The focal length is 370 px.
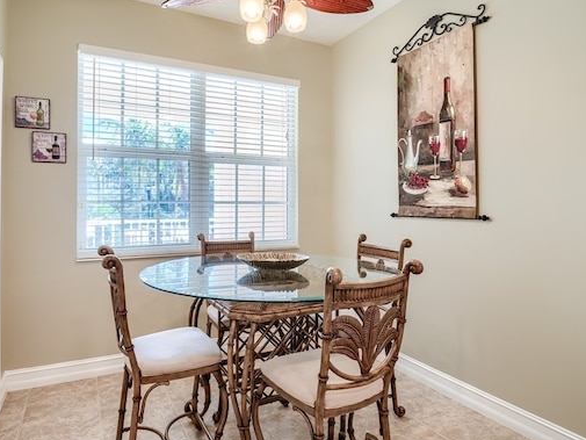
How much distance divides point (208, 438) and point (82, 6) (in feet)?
9.61

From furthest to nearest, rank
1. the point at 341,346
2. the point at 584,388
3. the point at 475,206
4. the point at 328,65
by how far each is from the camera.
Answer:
the point at 328,65, the point at 475,206, the point at 584,388, the point at 341,346

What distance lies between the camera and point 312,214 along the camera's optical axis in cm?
360

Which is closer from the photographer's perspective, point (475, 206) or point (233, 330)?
point (233, 330)

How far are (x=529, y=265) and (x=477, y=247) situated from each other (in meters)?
0.31

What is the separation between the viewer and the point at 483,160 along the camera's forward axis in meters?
2.35

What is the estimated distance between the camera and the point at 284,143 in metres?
3.50

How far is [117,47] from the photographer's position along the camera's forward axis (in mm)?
2643

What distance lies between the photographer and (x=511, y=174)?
222 cm

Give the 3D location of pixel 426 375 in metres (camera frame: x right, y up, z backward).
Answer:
(0.92, -1.09, -2.77)

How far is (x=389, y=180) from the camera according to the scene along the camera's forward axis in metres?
3.02

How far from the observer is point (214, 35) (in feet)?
9.89

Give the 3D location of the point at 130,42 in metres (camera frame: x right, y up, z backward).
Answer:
(-1.23, 1.34, -2.69)

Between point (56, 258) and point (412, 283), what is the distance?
2547 millimetres

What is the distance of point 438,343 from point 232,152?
2147 mm

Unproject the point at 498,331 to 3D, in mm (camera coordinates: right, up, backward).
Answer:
(1193, -647, -2330)

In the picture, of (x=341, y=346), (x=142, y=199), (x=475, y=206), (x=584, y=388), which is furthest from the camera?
(x=142, y=199)

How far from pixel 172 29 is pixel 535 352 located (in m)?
3.23

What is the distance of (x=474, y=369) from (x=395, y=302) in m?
1.26

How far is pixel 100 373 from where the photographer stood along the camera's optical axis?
2659 mm

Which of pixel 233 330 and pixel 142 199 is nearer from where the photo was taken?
pixel 233 330

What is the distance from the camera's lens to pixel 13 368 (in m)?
2.40

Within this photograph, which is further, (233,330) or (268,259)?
(268,259)
